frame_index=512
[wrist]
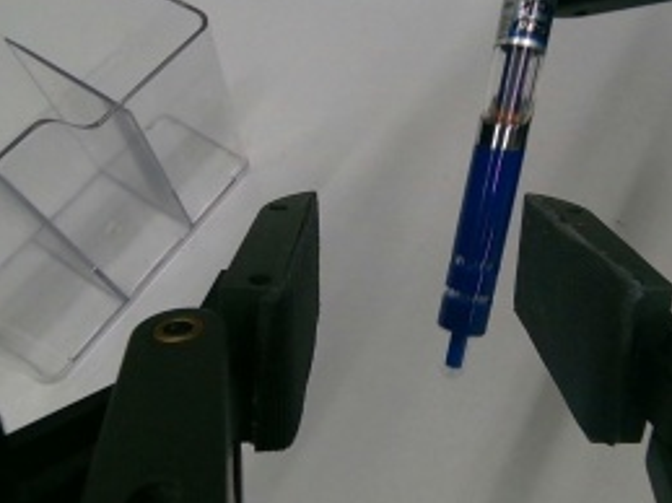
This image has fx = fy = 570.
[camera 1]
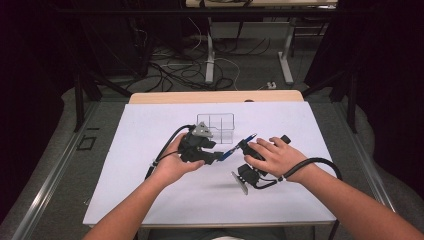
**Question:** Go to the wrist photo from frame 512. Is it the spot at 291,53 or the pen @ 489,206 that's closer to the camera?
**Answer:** the pen @ 489,206

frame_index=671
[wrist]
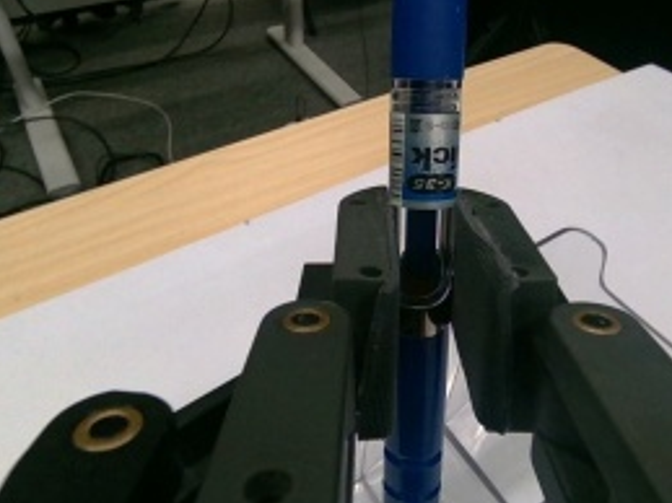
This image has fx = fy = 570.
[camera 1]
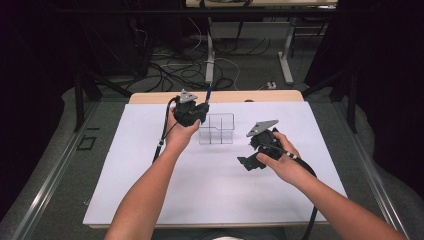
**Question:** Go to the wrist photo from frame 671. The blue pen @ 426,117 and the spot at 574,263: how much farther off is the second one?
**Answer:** 8.6 in

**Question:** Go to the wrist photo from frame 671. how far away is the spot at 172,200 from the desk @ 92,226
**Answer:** 2.0 in

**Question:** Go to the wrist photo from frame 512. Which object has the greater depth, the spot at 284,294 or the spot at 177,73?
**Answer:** the spot at 177,73

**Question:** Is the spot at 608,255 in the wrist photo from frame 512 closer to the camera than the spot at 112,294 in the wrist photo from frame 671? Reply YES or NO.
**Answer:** YES

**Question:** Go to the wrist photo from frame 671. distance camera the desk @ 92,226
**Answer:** 14.2 in

